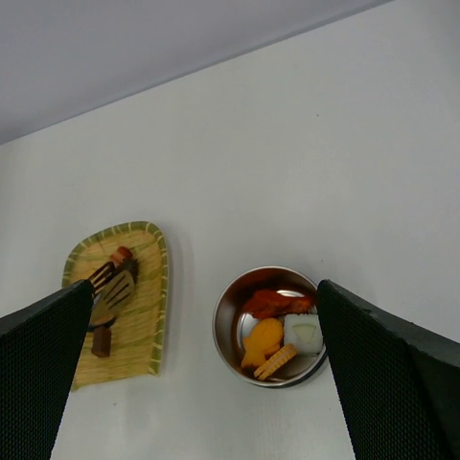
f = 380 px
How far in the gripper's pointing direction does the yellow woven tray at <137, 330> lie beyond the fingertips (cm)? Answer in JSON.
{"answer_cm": 13.0}
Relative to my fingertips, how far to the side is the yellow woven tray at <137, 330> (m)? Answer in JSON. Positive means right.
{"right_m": -0.088}
